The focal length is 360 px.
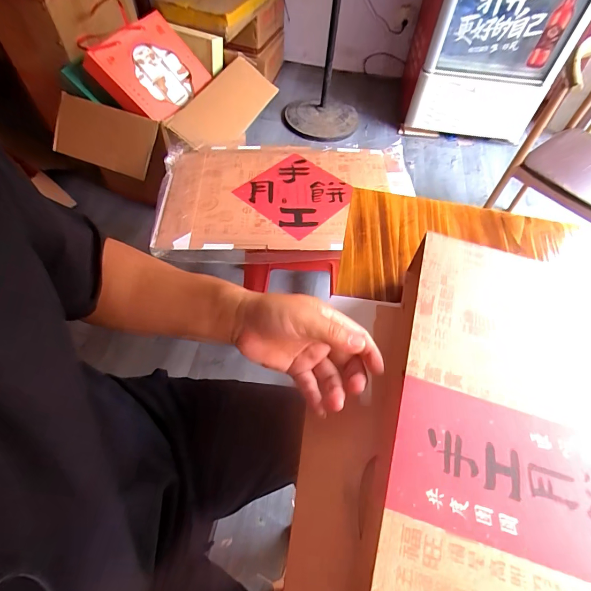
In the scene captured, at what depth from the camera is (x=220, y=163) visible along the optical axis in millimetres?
919

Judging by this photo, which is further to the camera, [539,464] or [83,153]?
[83,153]

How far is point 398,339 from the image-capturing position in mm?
441

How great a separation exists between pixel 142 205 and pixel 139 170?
34.6cm

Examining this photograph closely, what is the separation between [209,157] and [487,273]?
782 millimetres

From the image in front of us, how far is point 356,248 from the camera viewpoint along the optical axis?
0.505m

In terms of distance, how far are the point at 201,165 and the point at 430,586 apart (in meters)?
0.939

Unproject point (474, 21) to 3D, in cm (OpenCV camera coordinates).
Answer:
(101.1, -154.9, 202.5)

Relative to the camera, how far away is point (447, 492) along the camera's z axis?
0.261 metres

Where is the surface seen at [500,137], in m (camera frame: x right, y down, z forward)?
(1.193, -0.916, 2.085)

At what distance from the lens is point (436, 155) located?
1.874m

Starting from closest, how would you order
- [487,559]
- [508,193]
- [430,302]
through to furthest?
[487,559], [430,302], [508,193]

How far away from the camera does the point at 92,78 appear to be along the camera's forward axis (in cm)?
112.0

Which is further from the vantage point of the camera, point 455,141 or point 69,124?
point 455,141

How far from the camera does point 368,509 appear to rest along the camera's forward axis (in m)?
0.321

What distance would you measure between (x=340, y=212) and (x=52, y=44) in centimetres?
108.0

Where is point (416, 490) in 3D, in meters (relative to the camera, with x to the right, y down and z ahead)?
(0.088, 0.141, 0.260)

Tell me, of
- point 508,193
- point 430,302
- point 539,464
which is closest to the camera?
point 539,464

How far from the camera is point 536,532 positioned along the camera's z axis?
0.822 ft

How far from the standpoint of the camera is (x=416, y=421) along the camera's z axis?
28.7 centimetres

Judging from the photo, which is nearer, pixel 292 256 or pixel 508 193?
pixel 292 256

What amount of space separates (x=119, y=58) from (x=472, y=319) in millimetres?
1272

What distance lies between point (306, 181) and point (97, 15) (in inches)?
34.80
